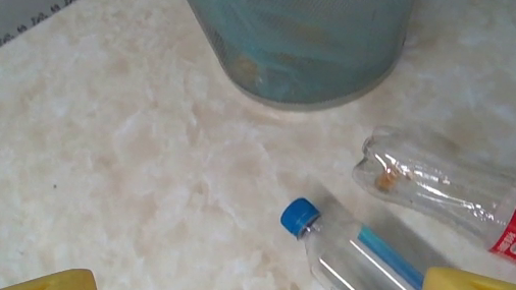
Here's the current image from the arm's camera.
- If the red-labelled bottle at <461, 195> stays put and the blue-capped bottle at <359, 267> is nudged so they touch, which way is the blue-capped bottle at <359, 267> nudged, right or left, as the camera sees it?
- right
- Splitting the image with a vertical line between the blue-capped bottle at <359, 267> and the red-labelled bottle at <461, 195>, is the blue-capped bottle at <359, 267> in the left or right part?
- left
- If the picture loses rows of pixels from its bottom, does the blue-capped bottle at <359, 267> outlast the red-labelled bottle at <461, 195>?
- no
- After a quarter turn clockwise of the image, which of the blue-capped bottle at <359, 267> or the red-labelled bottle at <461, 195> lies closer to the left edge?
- the blue-capped bottle
